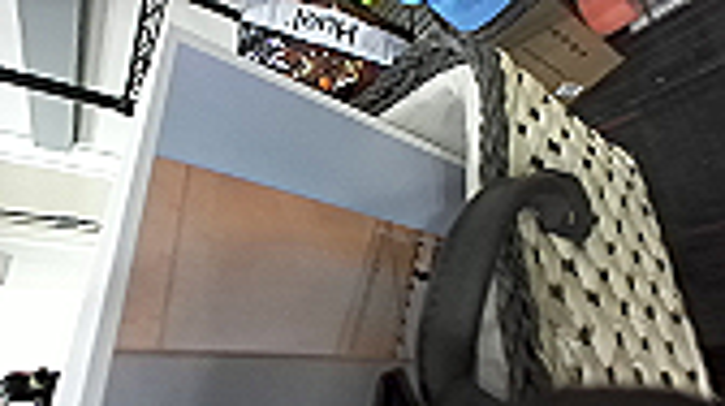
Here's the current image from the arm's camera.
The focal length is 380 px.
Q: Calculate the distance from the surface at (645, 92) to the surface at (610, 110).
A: 7.0 cm
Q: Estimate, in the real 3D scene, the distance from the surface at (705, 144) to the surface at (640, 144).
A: 10.5 cm
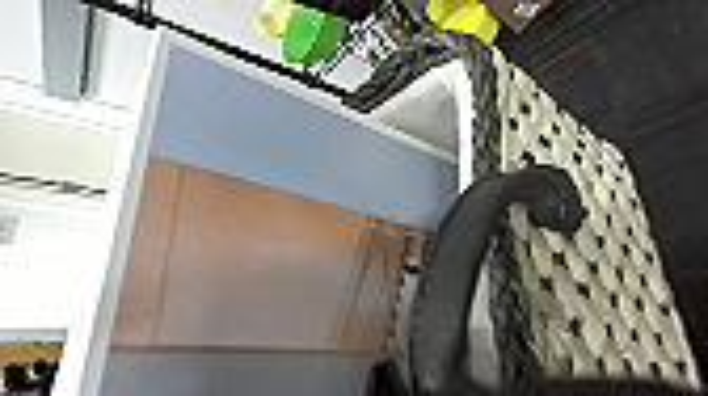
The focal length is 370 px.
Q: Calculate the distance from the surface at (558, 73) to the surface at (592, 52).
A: 8.3 cm
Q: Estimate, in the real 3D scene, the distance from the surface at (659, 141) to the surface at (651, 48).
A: 20.8 cm
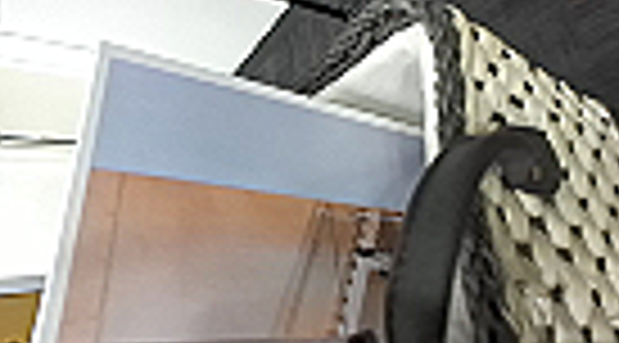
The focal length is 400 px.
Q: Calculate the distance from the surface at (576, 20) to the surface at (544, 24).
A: 6.5 cm
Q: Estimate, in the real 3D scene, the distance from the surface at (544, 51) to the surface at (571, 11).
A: 9.5 cm
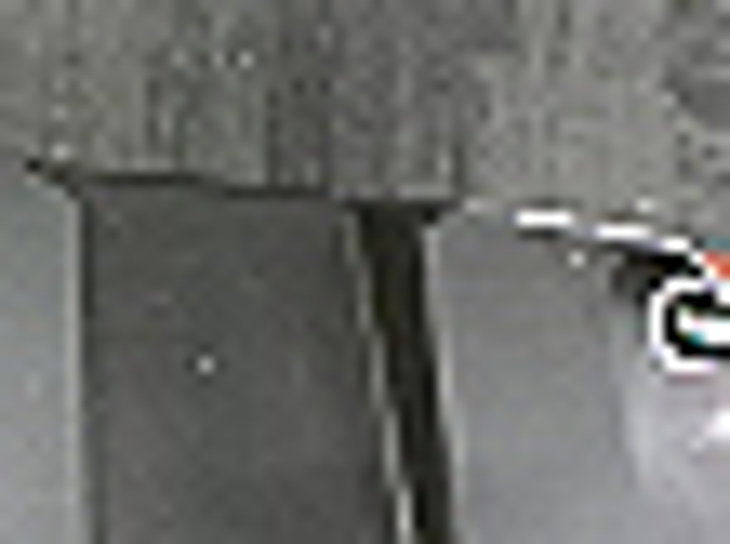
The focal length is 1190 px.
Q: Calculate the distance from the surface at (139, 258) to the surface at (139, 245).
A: 0.7 cm
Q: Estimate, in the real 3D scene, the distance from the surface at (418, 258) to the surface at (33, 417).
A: 23.3 cm
